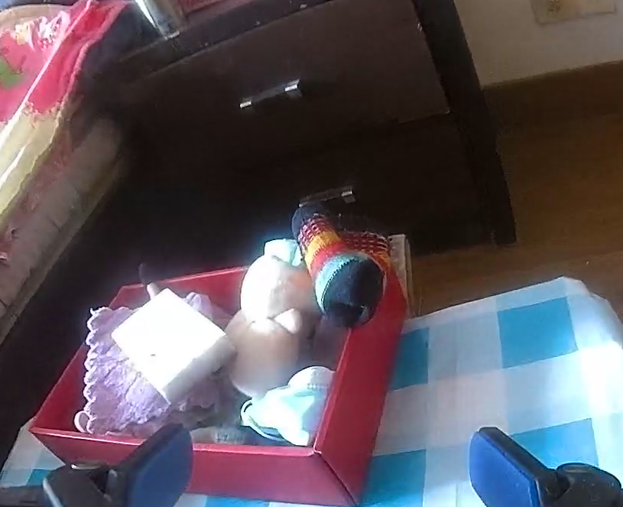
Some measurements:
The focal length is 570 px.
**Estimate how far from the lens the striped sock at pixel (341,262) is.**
Roughly 36.5cm.

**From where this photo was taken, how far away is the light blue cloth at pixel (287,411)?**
Depth: 34.5cm.

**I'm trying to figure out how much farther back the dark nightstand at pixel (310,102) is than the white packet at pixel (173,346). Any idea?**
My estimate is 40.8cm.

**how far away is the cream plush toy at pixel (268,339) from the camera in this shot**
I'd estimate 38.7cm.

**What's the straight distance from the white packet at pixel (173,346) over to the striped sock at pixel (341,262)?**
Approximately 13.4cm.

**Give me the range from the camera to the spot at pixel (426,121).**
It's roughly 78.7cm from the lens.

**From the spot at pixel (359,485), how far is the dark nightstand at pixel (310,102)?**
I'd say 58.1cm.

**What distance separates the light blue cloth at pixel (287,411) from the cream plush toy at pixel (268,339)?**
Estimated: 5.9cm.

